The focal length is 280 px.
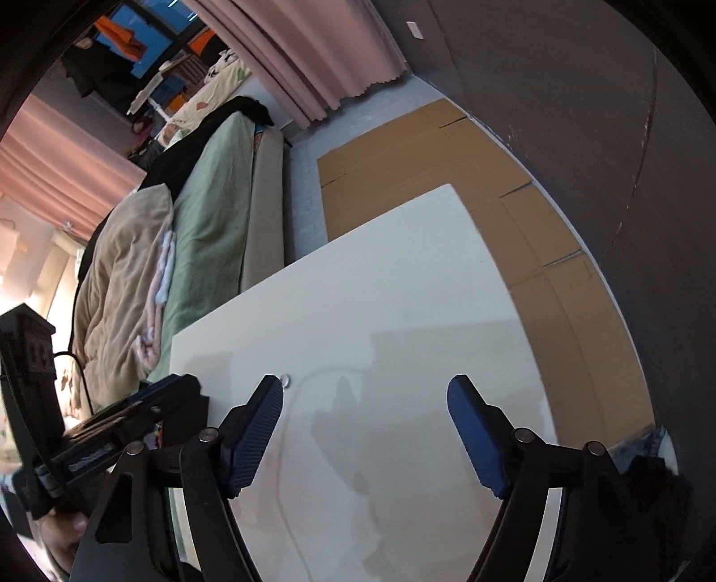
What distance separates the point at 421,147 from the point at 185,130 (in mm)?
1238

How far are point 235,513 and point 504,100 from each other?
0.999m

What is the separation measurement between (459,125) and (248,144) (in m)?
0.823

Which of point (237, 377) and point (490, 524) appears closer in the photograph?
point (490, 524)

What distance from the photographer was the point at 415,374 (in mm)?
178

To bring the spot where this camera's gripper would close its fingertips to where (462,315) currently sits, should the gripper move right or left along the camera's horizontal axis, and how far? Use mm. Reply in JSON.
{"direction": "right", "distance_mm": 66}

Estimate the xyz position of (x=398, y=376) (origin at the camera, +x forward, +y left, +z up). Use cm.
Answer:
(18.4, -2.5, -4.7)

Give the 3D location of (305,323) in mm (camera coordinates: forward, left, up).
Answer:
(242, 50, -13)

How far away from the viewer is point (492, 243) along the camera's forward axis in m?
0.641

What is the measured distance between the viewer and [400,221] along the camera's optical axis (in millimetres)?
229

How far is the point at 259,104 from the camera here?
95.1cm

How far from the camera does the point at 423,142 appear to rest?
895 mm

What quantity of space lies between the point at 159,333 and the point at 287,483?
0.393m

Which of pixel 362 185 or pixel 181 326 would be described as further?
pixel 362 185

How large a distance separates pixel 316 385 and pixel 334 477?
0.076 metres

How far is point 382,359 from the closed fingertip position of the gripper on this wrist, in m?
0.067

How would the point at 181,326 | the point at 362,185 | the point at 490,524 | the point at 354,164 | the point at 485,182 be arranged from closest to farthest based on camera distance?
the point at 490,524, the point at 181,326, the point at 485,182, the point at 362,185, the point at 354,164

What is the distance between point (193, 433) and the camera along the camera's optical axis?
0.803 ft

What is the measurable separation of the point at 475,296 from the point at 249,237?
0.678 meters

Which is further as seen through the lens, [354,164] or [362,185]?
[354,164]

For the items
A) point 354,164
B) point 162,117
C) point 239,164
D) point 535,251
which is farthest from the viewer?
point 162,117

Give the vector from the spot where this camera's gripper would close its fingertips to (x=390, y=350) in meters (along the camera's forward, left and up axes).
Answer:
(0.065, -0.019, 0.006)

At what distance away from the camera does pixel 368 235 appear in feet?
0.789

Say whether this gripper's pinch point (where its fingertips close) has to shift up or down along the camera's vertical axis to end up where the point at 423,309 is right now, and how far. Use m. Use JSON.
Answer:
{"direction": "up", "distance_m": 0.036}

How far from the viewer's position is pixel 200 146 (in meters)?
0.830

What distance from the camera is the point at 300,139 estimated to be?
1.382 metres

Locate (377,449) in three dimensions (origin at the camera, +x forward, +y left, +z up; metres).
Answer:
(0.172, -0.010, -0.097)
